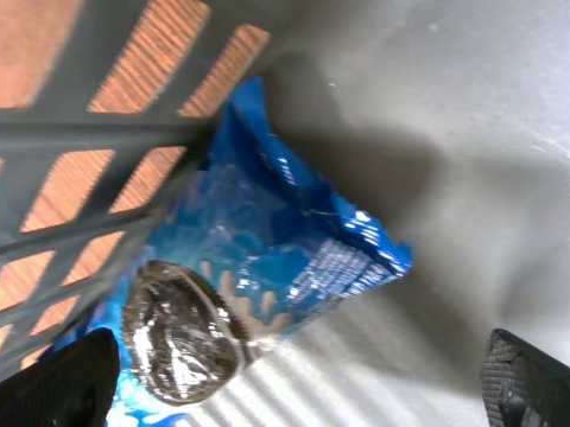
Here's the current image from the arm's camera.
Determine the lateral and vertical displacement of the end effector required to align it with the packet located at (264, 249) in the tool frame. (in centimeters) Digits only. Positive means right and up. (-0.7, 2.0)
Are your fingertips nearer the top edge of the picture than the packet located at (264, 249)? no
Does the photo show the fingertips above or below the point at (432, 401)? above
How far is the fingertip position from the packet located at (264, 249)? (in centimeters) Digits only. 2.6
